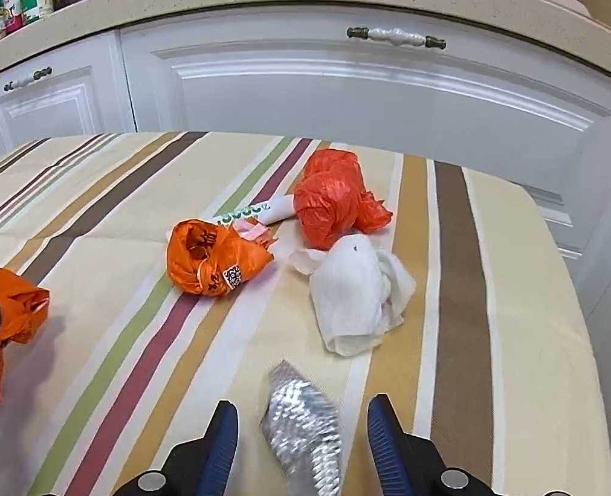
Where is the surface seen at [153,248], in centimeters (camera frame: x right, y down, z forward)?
(-10.1, -0.2, 23.5)

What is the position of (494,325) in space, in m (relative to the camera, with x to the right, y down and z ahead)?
(0.104, 0.039, 0.183)

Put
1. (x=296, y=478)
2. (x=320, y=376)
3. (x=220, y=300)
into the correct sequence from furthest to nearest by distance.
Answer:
1. (x=220, y=300)
2. (x=320, y=376)
3. (x=296, y=478)

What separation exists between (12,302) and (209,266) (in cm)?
10.3

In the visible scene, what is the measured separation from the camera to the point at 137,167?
350 mm

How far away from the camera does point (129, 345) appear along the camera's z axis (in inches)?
6.69

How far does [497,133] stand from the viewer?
1.486 feet

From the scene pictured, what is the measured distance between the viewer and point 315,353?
16.8 cm

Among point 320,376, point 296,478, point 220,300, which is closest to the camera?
point 296,478

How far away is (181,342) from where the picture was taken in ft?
0.56

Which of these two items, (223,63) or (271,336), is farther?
(223,63)

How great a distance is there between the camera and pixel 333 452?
4.77 inches

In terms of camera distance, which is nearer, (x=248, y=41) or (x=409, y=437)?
(x=409, y=437)

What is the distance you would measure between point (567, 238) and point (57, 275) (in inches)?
27.03

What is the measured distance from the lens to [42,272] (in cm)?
22.0

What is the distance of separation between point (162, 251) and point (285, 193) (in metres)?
0.11

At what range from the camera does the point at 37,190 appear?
0.34 meters

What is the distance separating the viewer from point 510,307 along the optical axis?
0.19m

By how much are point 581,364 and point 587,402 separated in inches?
1.02

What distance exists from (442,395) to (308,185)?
138 millimetres

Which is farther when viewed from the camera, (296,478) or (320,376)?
(320,376)

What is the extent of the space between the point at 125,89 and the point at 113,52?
0.221ft

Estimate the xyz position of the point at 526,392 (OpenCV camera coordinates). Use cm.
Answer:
(10.9, 6.5, 14.8)
